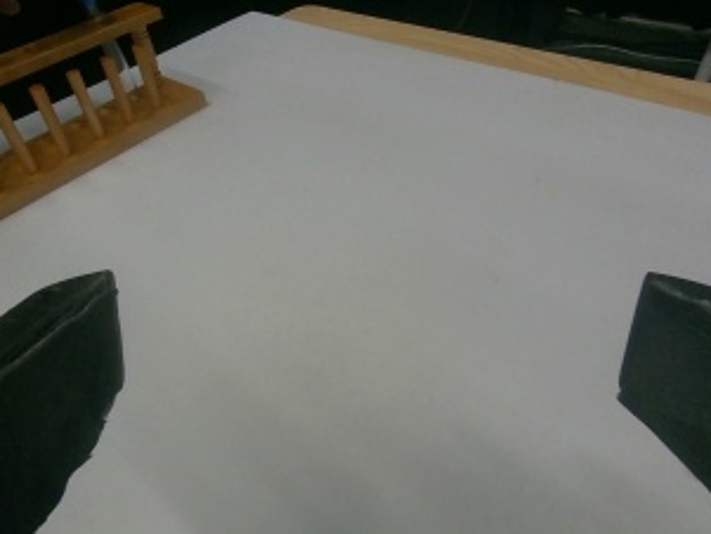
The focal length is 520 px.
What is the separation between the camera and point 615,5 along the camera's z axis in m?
1.97

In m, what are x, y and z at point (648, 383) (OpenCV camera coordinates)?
(0.047, 0.019, 0.085)

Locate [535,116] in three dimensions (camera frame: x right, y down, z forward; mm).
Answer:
(143, -120, 420)

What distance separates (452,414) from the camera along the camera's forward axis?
242 millimetres

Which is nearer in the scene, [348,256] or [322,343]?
[322,343]

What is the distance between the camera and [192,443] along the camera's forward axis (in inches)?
9.30

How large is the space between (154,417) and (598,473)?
0.20 metres

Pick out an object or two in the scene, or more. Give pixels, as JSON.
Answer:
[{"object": "rack", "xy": [20, 109]}]

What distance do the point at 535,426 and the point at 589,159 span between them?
0.22 meters

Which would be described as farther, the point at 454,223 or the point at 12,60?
the point at 12,60

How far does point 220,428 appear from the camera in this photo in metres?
0.24

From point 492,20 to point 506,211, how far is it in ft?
4.79

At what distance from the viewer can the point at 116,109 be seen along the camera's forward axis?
44.9 cm

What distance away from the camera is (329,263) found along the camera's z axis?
0.32m

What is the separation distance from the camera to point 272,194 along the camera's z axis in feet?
1.22

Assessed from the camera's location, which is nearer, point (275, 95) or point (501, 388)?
point (501, 388)

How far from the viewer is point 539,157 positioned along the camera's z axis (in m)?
0.38

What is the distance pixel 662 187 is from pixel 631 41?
1864 mm
